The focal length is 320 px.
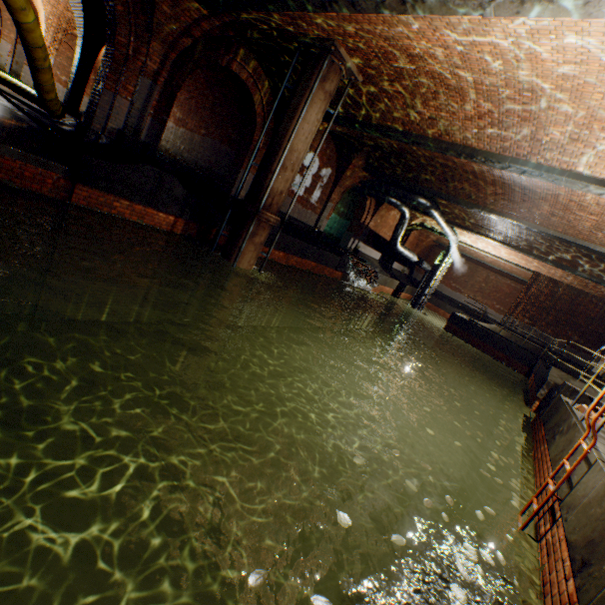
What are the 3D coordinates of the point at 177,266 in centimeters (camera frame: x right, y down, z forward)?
(-389, -114, 993)

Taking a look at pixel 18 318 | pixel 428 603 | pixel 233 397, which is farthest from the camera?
pixel 233 397

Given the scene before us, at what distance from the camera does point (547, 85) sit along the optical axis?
18.2 feet

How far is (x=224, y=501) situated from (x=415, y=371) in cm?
1643

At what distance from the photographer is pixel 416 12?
15.7 feet

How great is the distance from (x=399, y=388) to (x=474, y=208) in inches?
419

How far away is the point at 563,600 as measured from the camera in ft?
8.53

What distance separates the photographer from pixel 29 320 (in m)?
7.70

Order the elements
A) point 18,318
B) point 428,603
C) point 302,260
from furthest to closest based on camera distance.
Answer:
1. point 302,260
2. point 18,318
3. point 428,603

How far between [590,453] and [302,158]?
832 cm

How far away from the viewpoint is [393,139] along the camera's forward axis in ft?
32.9

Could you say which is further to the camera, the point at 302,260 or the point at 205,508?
the point at 302,260

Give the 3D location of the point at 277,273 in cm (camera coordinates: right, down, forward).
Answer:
(-108, -125, 1350)

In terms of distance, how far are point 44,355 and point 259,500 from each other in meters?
6.13

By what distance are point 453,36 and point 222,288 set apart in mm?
7272

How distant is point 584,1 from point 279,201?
6555mm

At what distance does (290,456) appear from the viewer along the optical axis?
9.37m

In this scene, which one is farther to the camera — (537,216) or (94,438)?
(537,216)

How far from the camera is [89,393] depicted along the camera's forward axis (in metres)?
7.64

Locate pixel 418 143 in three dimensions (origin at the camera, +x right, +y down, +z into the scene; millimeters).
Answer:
(3427, -4695, 9358)

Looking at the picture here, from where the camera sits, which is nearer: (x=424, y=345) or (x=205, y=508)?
(x=205, y=508)

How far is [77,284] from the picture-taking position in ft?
26.7

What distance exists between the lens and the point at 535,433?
721 cm
